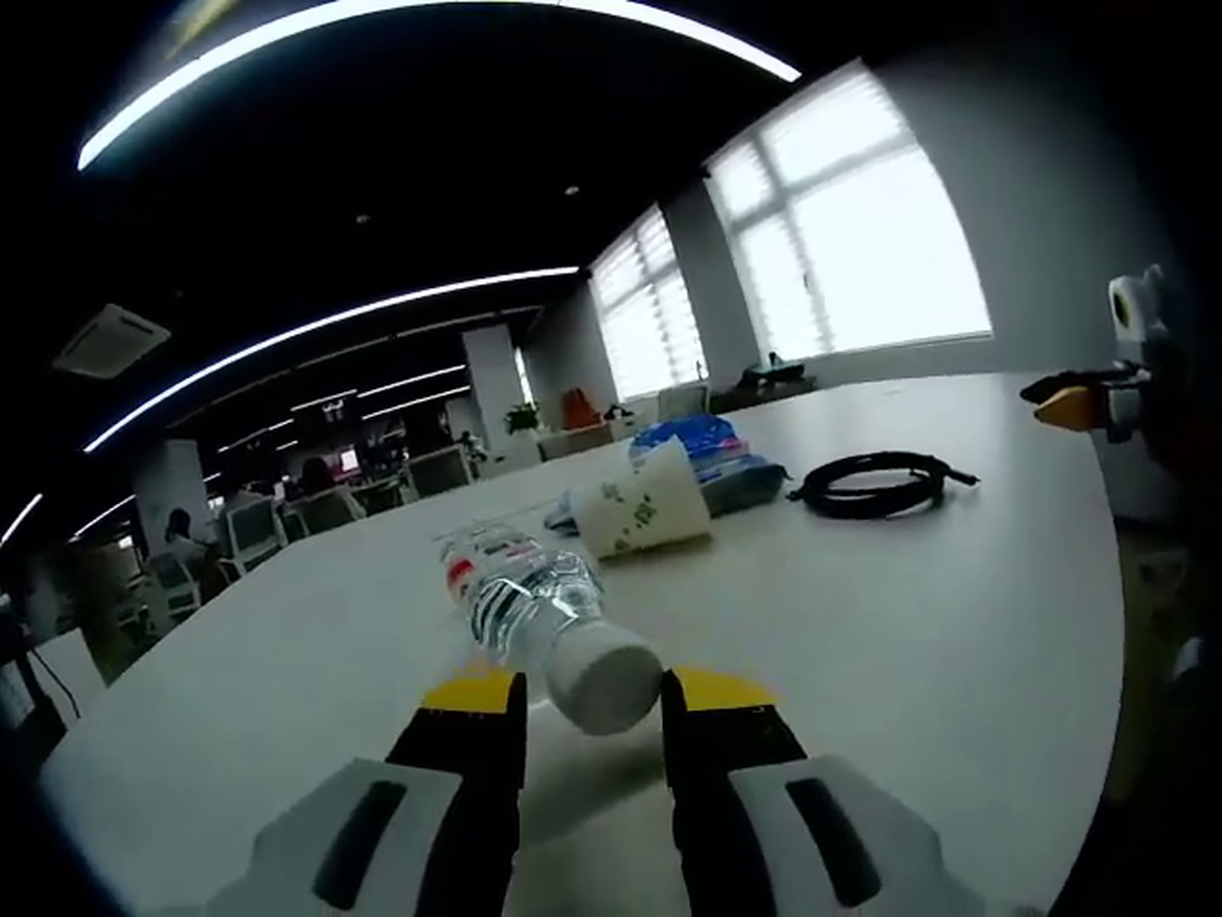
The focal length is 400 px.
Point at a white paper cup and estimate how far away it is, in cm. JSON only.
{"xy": [642, 518], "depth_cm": 27.9}
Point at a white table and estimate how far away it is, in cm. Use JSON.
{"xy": [917, 612], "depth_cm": 13.7}
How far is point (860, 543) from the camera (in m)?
0.217
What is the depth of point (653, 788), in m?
0.100
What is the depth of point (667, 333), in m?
3.846
